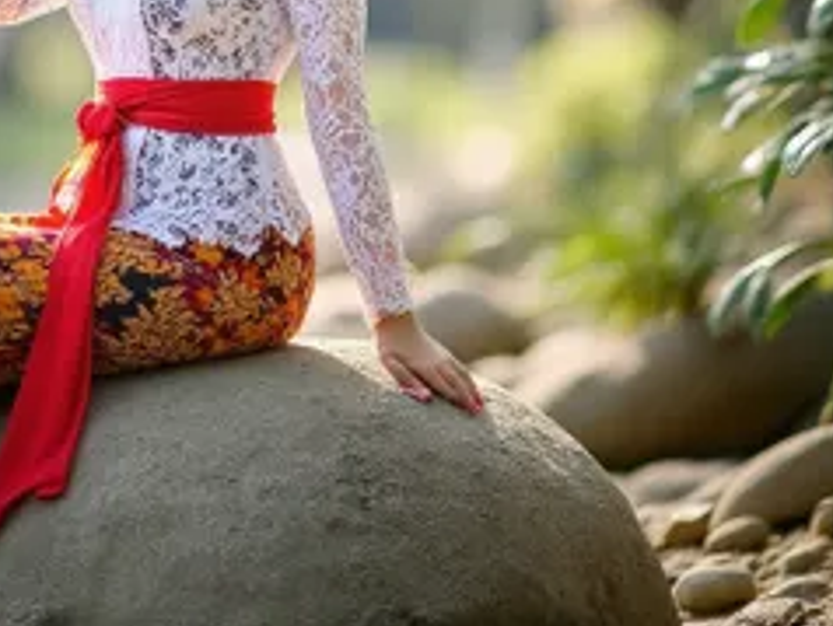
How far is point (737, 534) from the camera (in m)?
6.449
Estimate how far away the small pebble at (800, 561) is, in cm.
612.9
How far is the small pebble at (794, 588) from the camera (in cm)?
592.2
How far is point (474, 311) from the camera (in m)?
9.211
